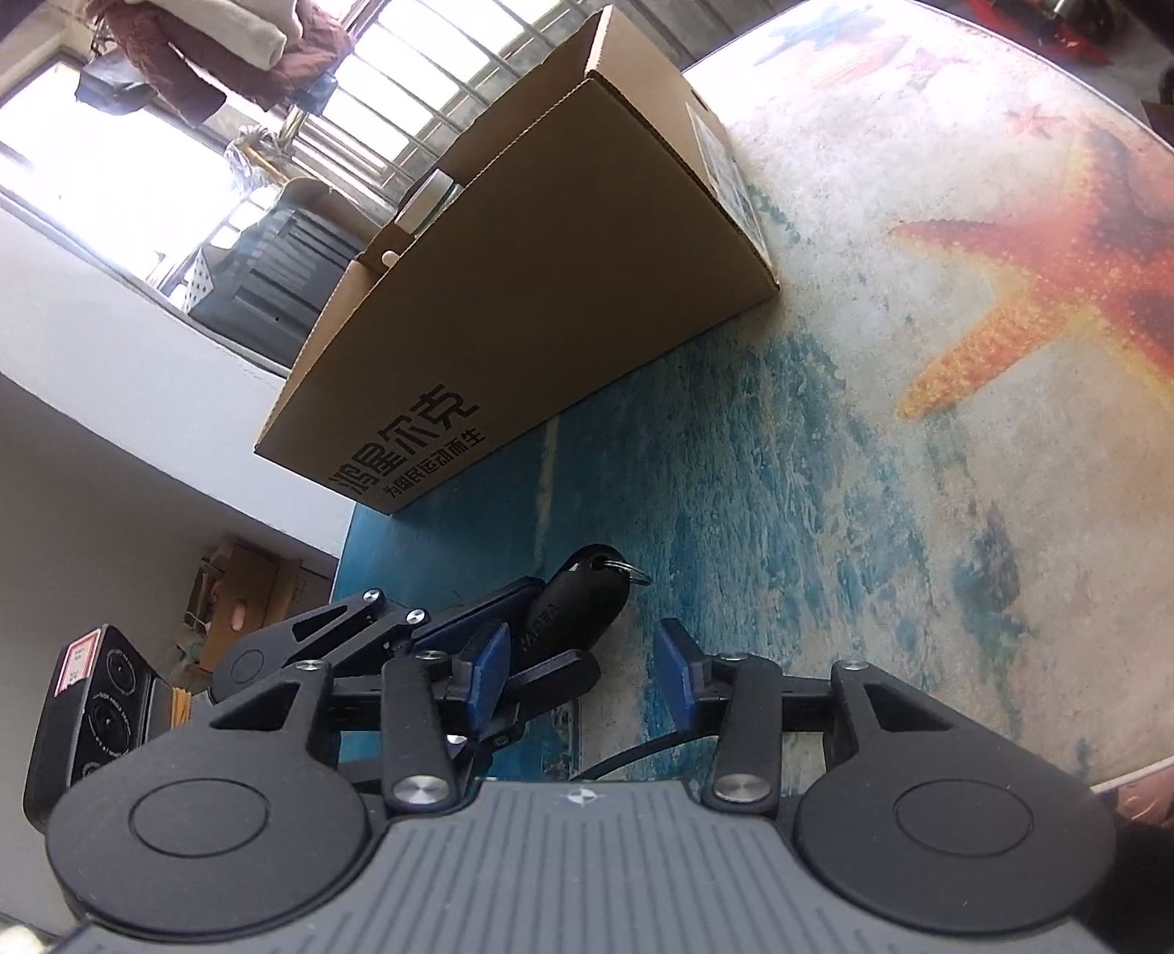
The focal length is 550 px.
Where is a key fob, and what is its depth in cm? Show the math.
Location: (580, 599)
Opposite edges: (540, 590), (596, 640)
Span in the image = √((596 - 540)² + (640 - 590)²) = 75 px
True span ≈ 2.7 cm
Distance from the camera = focal length · true span / span in the image = 550 · 2.7 / 75 = 19.8 cm
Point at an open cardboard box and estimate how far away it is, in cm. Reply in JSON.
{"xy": [551, 243], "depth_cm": 17.8}
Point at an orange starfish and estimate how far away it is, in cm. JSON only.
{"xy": [1028, 279], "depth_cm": 11.2}
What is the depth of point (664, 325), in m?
0.214
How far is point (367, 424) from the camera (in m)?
0.288
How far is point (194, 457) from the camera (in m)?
0.799
